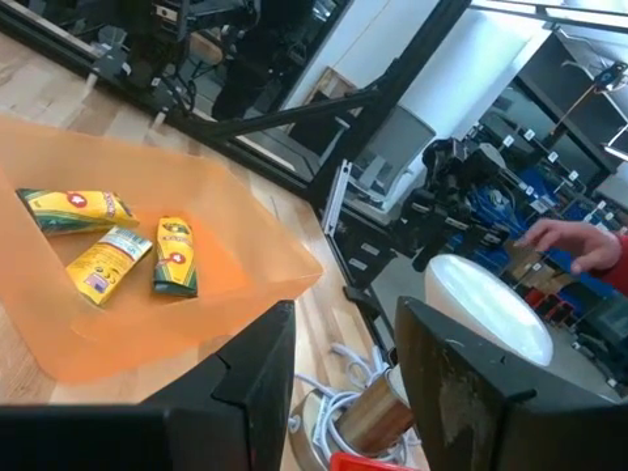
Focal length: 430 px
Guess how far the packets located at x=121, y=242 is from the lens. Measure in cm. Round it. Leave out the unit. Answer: 34
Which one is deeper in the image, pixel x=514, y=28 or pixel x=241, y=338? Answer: pixel x=514, y=28
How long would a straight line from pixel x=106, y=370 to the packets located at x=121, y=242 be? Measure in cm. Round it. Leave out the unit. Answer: 12
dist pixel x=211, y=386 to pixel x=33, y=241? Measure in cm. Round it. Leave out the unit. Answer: 21
